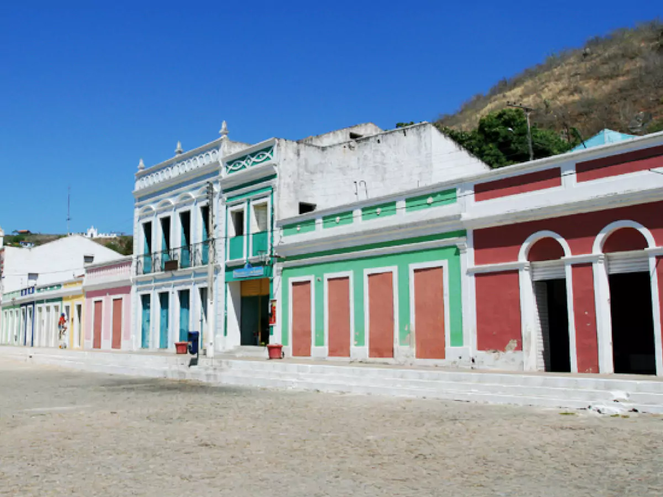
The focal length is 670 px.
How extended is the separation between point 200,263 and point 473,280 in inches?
496

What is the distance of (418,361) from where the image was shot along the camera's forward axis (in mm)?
16219

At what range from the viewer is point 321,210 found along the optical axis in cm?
1919

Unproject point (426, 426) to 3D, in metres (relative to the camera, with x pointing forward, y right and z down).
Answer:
(8.56, 1.21, 2.27)

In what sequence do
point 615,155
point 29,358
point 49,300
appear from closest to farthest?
point 615,155 < point 29,358 < point 49,300

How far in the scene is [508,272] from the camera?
1454cm

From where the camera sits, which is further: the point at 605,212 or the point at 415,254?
the point at 415,254

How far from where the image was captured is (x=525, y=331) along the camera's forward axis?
14078mm

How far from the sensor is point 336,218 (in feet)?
62.4

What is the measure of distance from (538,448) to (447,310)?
888 centimetres

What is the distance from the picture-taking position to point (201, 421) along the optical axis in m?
9.51

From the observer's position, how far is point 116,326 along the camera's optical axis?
99.2 ft

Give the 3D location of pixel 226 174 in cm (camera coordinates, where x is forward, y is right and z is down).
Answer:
(2383, -372, -261)

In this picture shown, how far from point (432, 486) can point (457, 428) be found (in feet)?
9.67

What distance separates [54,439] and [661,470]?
21.7ft

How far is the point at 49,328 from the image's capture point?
127ft

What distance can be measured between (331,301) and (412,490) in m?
13.7

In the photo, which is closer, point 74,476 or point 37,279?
point 74,476

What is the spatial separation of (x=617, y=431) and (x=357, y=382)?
6347mm

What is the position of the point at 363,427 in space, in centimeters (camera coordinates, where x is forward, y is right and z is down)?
(870, 42, 231)

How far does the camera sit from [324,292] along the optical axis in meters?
19.2

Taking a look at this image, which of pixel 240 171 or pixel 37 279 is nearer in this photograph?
pixel 240 171

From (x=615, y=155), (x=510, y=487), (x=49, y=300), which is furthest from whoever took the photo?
(x=49, y=300)
